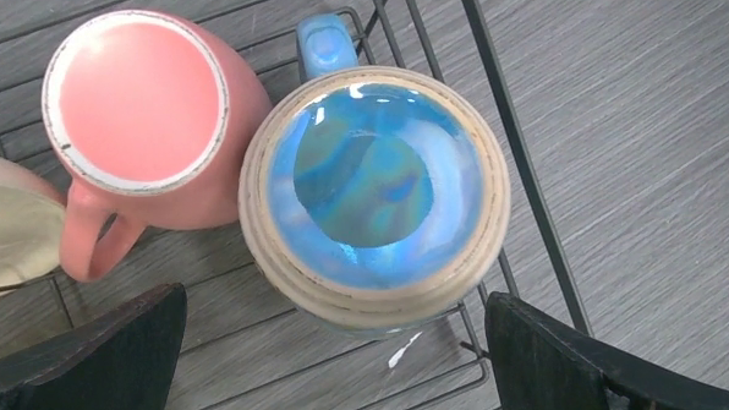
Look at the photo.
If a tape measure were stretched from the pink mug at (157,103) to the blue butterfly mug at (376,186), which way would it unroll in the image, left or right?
right

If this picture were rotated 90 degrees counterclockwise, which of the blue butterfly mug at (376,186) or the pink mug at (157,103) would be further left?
the pink mug

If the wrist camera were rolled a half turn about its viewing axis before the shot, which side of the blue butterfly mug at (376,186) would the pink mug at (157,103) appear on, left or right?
right

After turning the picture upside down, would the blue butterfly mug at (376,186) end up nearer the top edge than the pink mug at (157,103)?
yes

